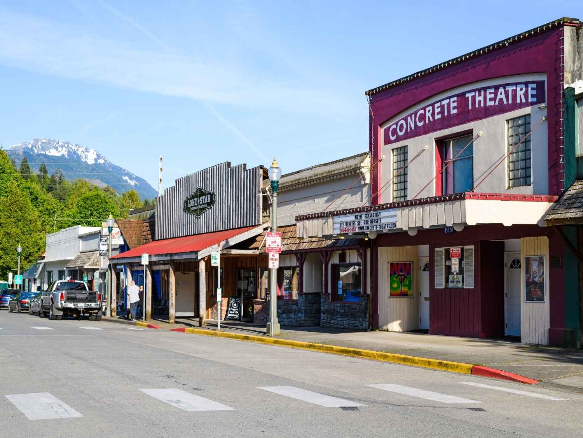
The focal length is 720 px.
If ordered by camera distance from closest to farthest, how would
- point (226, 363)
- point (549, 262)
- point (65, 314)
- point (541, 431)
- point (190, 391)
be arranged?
point (541, 431) → point (190, 391) → point (226, 363) → point (549, 262) → point (65, 314)

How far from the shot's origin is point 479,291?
19.3 meters

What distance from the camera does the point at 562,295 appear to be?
1662 centimetres

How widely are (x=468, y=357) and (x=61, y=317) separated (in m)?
23.0

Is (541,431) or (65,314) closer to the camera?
(541,431)

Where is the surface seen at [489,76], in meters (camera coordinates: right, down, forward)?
(5.20, -3.75, 18.97)

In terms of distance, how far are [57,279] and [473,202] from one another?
4869 cm

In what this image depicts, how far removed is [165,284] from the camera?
3700 centimetres

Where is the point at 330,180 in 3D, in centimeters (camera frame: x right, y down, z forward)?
(136, -133, 2520)

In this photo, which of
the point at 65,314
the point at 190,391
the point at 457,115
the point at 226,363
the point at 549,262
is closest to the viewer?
the point at 190,391

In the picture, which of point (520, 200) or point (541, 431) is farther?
point (520, 200)

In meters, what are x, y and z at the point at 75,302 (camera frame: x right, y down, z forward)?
(-9.56, 3.72, 32.09)

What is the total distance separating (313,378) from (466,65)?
1105 centimetres

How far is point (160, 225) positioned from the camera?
38.3 meters

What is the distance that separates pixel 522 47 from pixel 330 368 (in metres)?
9.58

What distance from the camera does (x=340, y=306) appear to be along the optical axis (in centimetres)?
2427

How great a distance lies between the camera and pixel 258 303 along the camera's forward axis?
28.1m

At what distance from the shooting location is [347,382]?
39.0ft

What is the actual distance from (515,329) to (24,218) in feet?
186

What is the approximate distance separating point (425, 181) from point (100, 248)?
75.3 ft

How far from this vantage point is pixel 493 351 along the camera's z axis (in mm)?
16234

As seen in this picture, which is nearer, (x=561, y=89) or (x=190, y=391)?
(x=190, y=391)

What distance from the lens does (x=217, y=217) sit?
31.9 metres
